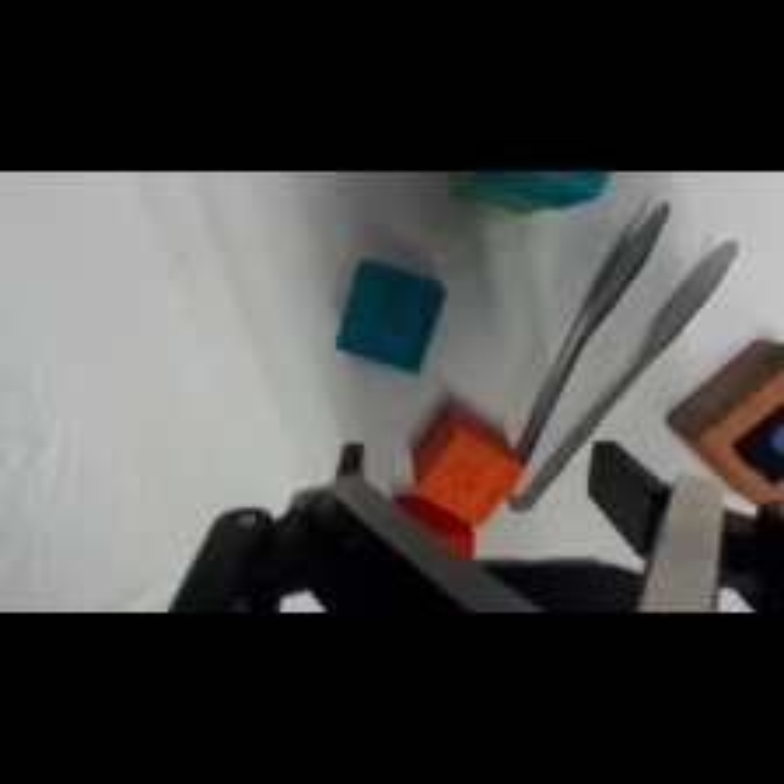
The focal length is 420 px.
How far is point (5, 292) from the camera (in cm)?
30.6
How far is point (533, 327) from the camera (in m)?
0.305
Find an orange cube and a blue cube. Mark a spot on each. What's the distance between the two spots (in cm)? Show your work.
Orange cube: pixel (463, 470), depth ~ 28.8 cm
Blue cube: pixel (390, 316), depth ~ 25.8 cm
Difference in the image plane ~ 11.1 cm
Depth difference = 28.8 - 25.8 = 3.0 cm
Distance = sqrt(difference in the image plane**2 + depth difference**2) = sqrt(11.1**2 + 3.0**2) = 11.5 cm
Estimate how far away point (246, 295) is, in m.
0.304
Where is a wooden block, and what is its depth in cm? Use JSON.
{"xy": [743, 421], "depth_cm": 28.2}
